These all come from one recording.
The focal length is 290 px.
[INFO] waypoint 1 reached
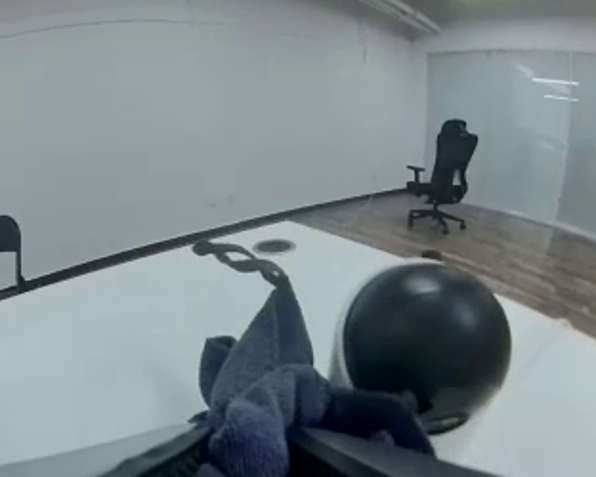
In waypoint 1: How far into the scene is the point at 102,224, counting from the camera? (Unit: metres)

About 2.1 m

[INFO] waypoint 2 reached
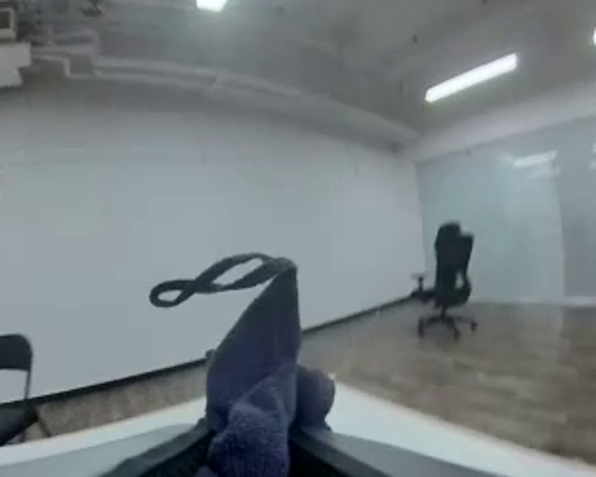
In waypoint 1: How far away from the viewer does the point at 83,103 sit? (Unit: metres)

About 1.8 m

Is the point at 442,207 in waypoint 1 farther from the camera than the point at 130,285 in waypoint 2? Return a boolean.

True

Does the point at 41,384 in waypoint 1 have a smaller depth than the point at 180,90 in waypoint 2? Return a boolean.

True

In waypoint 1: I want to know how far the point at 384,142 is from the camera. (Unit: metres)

About 4.1 m

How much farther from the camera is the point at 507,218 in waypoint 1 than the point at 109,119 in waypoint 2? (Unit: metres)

1.3 m

